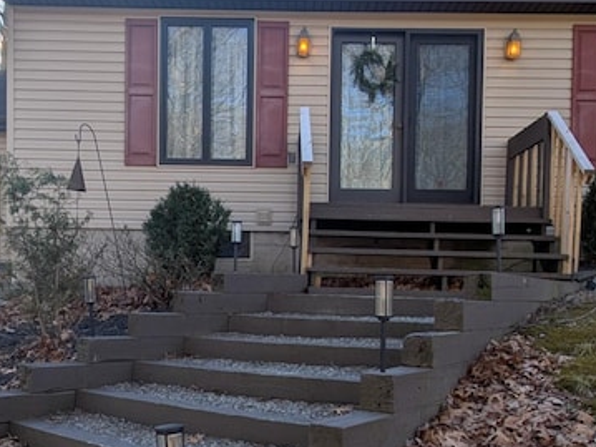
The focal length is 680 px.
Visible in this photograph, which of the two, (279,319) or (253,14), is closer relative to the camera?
(279,319)

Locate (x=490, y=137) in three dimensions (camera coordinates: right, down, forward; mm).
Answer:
(2302, -993, 8293)

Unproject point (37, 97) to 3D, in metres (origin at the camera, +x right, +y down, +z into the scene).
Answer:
(-3.09, -1.45, 8.30)

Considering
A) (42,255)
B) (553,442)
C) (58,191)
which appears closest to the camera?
(553,442)

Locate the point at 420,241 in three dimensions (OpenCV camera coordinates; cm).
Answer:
(135, 23, 749)

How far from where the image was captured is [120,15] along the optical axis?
842 cm

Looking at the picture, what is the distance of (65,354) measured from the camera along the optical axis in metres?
5.44

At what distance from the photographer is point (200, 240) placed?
22.1 feet

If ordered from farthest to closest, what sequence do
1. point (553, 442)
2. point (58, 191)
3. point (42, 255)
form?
point (58, 191) > point (42, 255) > point (553, 442)

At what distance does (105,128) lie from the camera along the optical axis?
27.4 ft

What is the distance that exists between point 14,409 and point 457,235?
176 inches

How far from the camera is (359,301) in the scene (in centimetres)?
525

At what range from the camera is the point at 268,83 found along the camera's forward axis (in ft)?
27.4

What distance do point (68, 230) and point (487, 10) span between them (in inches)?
213

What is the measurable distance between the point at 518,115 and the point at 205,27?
3.90 m

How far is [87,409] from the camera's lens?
464cm

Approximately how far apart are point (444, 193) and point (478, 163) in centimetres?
54

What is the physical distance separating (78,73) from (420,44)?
4.10 metres

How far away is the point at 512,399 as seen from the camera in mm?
3838

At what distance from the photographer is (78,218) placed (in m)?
8.03

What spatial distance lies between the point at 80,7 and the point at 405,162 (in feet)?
14.0

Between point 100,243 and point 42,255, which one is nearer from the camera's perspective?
point 42,255

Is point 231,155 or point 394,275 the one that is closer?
point 394,275
